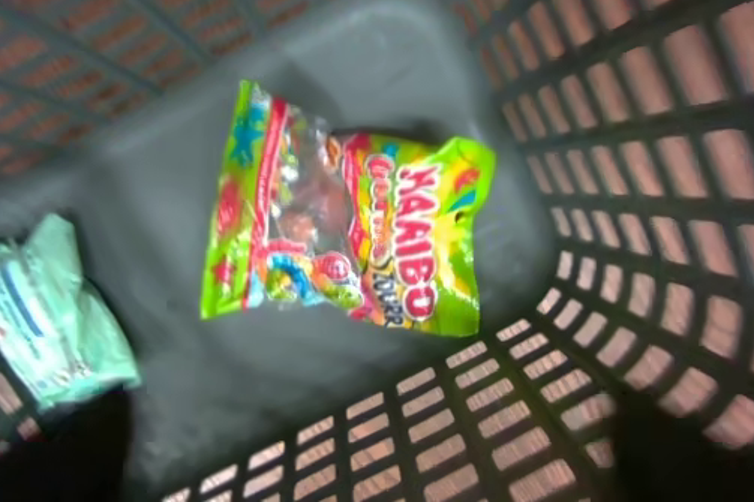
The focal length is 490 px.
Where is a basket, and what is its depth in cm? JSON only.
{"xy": [663, 141], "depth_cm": 18.1}
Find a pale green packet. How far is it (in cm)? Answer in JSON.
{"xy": [45, 315], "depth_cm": 28.3}
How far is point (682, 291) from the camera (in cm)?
20.8
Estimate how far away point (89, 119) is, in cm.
27.6
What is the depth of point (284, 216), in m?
0.291
